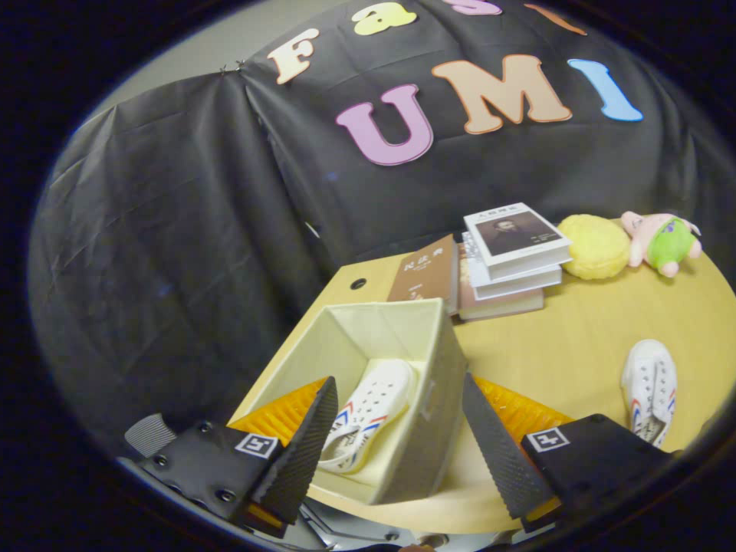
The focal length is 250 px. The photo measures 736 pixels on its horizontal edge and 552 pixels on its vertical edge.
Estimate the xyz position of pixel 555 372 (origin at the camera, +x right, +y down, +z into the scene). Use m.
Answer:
(0.269, 0.162, 0.266)

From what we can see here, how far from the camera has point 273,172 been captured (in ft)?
2.995

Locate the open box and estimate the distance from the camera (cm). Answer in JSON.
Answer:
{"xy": [433, 383], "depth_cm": 21.2}

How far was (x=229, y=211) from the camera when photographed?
2.591 feet

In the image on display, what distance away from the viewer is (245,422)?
88mm

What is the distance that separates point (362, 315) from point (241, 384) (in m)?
0.732

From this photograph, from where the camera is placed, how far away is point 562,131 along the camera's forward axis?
0.452 m

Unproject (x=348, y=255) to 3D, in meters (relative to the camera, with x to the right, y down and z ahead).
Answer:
(-0.086, -0.101, 1.090)

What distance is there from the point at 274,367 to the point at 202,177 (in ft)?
2.560

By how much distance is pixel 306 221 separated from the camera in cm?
104.6

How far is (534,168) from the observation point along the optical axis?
57.9cm

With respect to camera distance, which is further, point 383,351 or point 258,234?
point 258,234

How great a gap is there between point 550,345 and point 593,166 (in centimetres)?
66.9

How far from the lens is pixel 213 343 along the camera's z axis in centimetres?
72.0

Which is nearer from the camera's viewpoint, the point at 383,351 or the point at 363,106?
the point at 383,351

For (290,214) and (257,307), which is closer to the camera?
(257,307)

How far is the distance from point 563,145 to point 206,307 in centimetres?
127.8

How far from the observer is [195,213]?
27.29 inches
